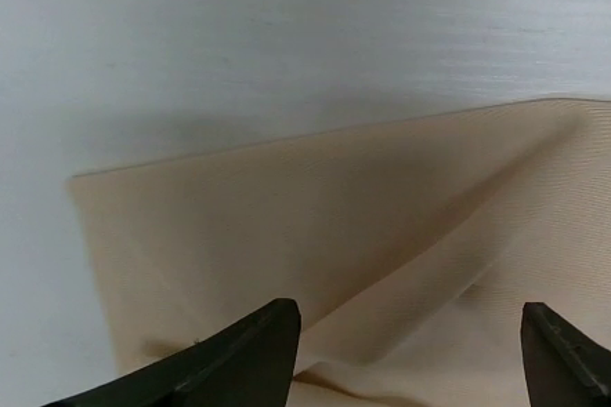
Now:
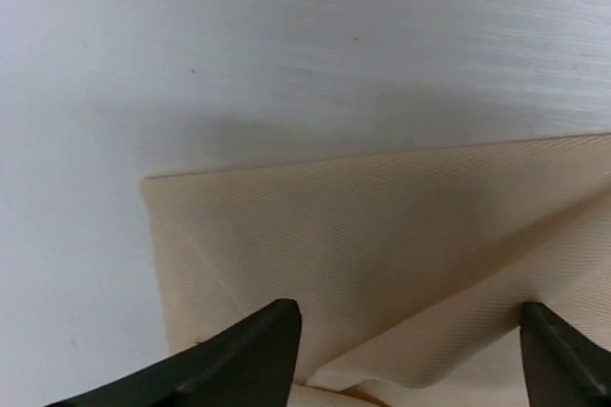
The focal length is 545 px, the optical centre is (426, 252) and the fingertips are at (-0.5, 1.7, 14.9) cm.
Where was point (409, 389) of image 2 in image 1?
[361, 369]
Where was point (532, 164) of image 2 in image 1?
[455, 136]
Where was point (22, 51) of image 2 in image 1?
out of view
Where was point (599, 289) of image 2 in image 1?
[531, 251]
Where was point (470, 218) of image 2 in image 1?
[405, 192]
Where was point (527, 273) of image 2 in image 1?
[464, 241]
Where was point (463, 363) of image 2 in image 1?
[411, 336]
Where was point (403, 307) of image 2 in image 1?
[348, 286]
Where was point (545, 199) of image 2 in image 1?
[472, 168]
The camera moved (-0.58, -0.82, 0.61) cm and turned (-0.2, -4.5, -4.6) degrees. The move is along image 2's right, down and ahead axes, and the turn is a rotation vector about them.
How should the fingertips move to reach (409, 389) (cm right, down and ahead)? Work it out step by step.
Same point in image 1: (361, 369)
Lens distortion: small
Without the rotation = (361, 369) rotated by (0.2, 4.5, 4.6) degrees = (395, 362)
Shift in y = 362 - 389 = -27 px
Pixels from centre = 362 - 252 = 110 px
Depth = (focal length * move down - pixels from centre * move ahead) / shift = (545 * (-0.82) - 110 * 0.61) / (-27) = (-446.9 - 67.1) / (-27) = -514 / (-27) = 19.0 cm
Right of the camera = (x - centre x) * depth / focal length = (409 - 426) * 19.0 / 545 = -0.6 cm
Down from the camera = (y - centre y) * depth / focal length = (389 - 252) * 19.0 / 545 = 4.8 cm
From the fingertips = (right, down, depth) - fingertips = (-0.6, 4.8, 19.0) - (-0.5, 1.7, 14.9) = (-0.1, 3.1, 4.1) cm
Would the fingertips close on that exact spot? no
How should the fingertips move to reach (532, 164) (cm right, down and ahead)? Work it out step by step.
Same point in image 1: (455, 136)
Lens distortion: small
Without the rotation = (455, 136) rotated by (0.2, 4.5, 4.6) degrees = (508, 138)
Shift in y = 138 - 164 = -26 px
Pixels from centre = 138 - 252 = -114 px
Depth = (focal length * move down - pixels from centre * move ahead) / shift = (545 * (-0.82) - (-114) * 0.61) / (-26) = (-446.9 - (-69.54)) / (-26) = -377.36 / (-26) = 14.5 cm
Right of the camera = (x - centre x) * depth / focal length = (532 - 426) * 14.5 / 545 = 2.8 cm
Down from the camera = (y - centre y) * depth / focal length = (164 - 252) * 14.5 / 545 = -2.3 cm
From the fingertips = (right, down, depth) - fingertips = (2.8, -2.3, 14.5) - (-0.5, 1.7, 14.9) = (3.3, -4.0, -0.4) cm
Would the fingertips close on that exact spot? no
